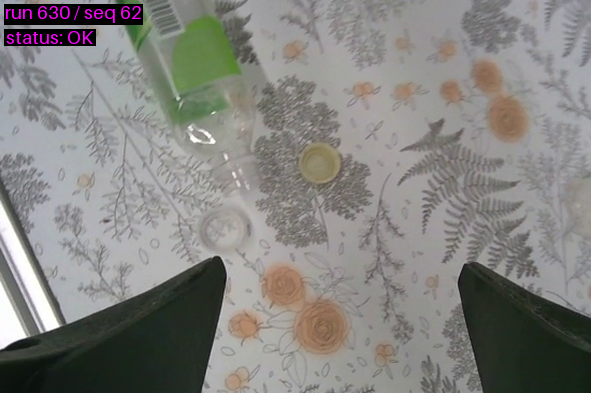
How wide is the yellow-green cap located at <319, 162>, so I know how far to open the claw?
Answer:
Around 32 millimeters.
